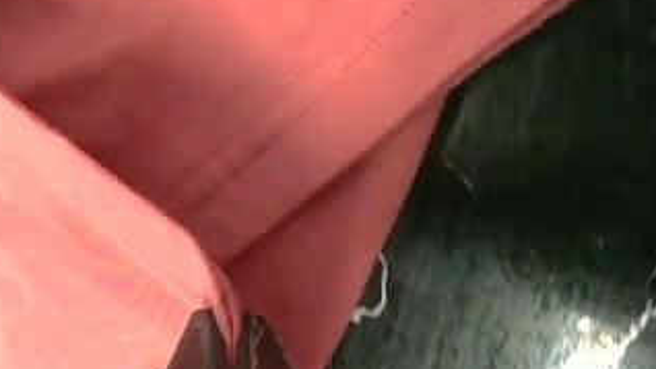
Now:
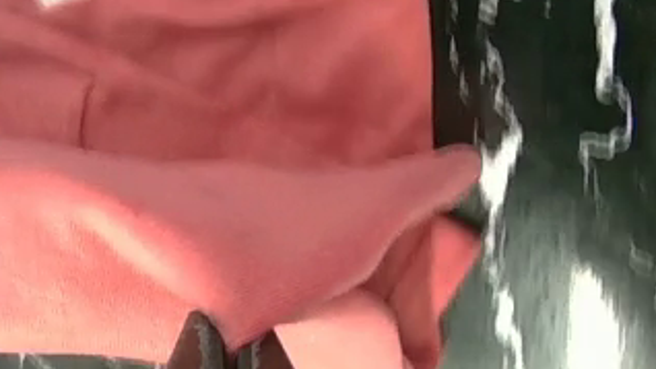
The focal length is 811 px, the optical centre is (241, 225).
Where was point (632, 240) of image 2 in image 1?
out of view
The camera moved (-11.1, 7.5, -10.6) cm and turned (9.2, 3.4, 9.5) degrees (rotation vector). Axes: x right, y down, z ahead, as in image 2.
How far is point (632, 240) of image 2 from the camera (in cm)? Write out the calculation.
Same point in image 1: out of view, so can't triangulate
Estimated depth ≈ 29.2 cm
